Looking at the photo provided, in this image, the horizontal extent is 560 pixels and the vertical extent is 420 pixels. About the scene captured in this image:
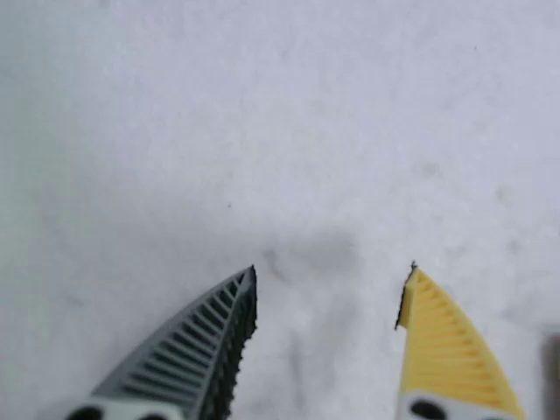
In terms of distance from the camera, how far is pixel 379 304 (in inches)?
5.58

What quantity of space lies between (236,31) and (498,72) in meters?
0.10

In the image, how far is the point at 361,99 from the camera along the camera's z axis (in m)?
0.15

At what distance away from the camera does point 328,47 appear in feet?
0.48

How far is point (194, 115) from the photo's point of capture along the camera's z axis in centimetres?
14.5

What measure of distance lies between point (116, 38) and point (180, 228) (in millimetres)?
75

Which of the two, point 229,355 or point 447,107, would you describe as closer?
point 229,355

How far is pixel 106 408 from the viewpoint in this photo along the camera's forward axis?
0.248ft

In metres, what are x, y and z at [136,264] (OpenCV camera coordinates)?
(-0.052, 0.019, 0.142)

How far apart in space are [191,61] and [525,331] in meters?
0.15

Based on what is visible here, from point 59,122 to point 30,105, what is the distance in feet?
0.04

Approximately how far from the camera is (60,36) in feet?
0.48

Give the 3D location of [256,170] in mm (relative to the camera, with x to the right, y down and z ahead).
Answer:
(-8, -15, 144)

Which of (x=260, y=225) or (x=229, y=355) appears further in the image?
(x=260, y=225)

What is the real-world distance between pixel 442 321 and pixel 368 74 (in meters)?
0.09

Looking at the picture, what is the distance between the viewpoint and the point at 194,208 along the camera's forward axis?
143 millimetres

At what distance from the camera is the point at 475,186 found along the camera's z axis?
144mm

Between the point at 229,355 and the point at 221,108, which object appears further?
the point at 221,108

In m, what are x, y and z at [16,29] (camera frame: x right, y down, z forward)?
(-0.098, -0.068, 0.147)

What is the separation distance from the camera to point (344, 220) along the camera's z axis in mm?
143

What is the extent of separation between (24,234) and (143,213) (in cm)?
4.3
